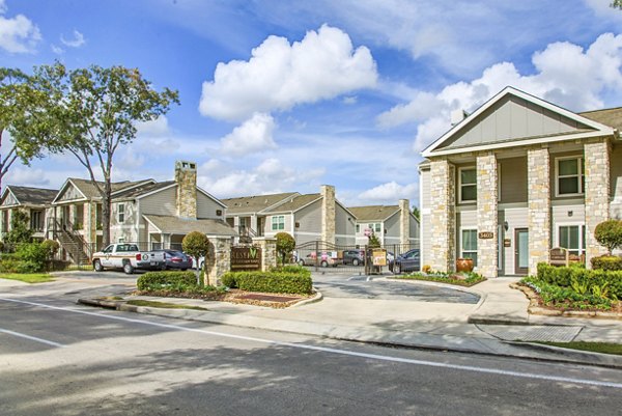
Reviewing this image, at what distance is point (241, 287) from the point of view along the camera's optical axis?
17.4 meters

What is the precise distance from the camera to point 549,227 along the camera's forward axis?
849 inches

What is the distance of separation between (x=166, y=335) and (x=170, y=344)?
3.63ft

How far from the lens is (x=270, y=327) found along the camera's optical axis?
11.4 meters

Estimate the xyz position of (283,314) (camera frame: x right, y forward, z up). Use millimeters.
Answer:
(-693, 12930, -2695)

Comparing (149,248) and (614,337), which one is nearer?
(614,337)

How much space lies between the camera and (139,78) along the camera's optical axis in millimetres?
36062

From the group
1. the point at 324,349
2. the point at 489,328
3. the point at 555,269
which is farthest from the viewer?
the point at 555,269

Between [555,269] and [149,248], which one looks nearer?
[555,269]

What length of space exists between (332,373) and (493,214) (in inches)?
685

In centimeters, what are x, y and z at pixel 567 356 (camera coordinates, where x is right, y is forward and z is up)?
(407, 812, -235)

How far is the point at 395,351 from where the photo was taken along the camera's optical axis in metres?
8.92

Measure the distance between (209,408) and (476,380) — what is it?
138 inches

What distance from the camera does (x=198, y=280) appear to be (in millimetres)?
18297

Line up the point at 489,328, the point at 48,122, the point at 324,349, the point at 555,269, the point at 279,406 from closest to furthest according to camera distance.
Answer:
the point at 279,406 → the point at 324,349 → the point at 489,328 → the point at 555,269 → the point at 48,122

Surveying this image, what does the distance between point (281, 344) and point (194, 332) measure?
2354 mm

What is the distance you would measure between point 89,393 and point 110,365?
152cm

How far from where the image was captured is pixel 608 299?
12.1 meters

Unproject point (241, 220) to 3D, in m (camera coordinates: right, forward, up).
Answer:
(-7.23, 52.97, -1.29)

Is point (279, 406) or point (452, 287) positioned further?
point (452, 287)

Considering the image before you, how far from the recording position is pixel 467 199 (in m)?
24.5

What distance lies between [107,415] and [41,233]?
49.9 metres

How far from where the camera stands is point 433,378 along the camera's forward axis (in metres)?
6.89
